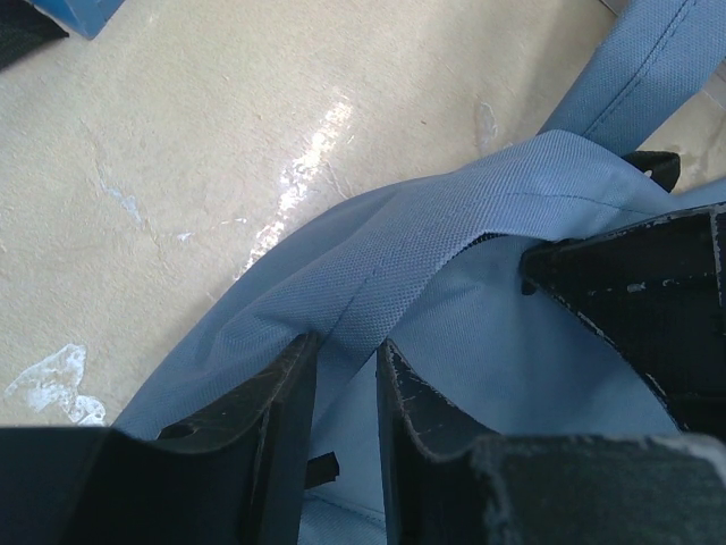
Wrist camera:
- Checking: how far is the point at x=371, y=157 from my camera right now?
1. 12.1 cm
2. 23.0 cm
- 2
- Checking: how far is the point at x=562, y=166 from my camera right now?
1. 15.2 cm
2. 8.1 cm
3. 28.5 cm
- 1
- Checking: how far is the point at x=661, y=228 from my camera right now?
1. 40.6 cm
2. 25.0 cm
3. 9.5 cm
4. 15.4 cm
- 4
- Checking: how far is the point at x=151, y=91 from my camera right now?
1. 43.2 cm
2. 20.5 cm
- 2
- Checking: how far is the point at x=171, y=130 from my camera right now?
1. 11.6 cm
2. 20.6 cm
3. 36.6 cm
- 2
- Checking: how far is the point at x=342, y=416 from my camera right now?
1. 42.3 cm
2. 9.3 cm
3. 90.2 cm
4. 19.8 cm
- 4
